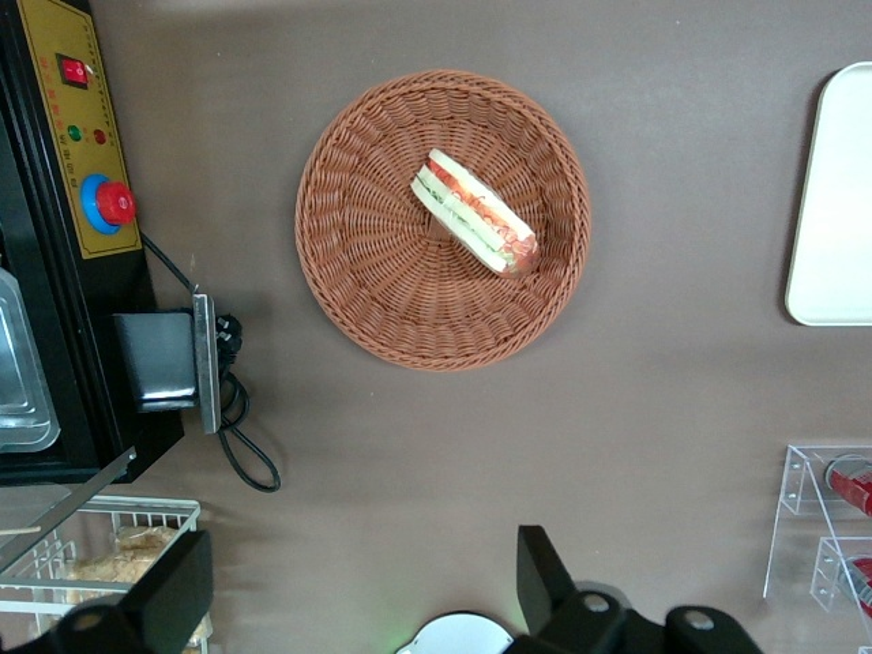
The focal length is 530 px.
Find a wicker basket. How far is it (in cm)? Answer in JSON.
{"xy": [398, 285], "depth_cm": 58.9}
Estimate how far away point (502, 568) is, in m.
0.696
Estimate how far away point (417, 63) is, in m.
0.541
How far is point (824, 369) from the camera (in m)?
0.612
